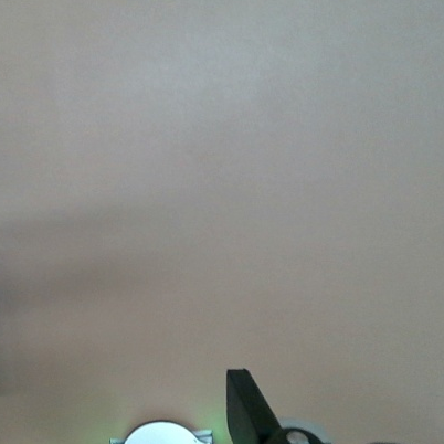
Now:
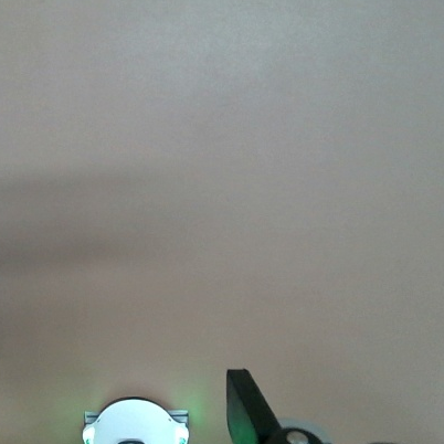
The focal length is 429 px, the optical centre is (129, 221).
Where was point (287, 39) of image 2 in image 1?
[274, 70]
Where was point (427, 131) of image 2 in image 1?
[413, 144]
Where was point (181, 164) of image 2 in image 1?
[187, 190]
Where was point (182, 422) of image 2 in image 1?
[208, 442]
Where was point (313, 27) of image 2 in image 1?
[297, 58]
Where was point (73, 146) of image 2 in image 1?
[84, 181]
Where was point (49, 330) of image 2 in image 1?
[71, 360]
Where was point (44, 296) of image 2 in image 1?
[65, 326]
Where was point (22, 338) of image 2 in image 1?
[45, 369]
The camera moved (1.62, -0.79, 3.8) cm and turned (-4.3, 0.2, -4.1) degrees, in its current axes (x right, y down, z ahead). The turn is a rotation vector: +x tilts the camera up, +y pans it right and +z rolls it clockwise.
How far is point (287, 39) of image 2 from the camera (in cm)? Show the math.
Same point in image 1: (274, 70)
Lens distortion: small
Without the rotation = (274, 70) rotated by (4.3, -0.2, 4.1) degrees = (288, 44)
Disparity in y = 44 - 39 = 5 px, too small to triangulate
Estimated depth ≈ 57.6 cm
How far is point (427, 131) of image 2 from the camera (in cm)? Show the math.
Same point in image 1: (413, 144)
Lens distortion: small
Without the rotation = (413, 144) rotated by (4.3, -0.2, 4.1) degrees = (421, 131)
Disparity in x = 421 - 427 = -6 px, too small to triangulate
Estimated depth ≈ 60.0 cm
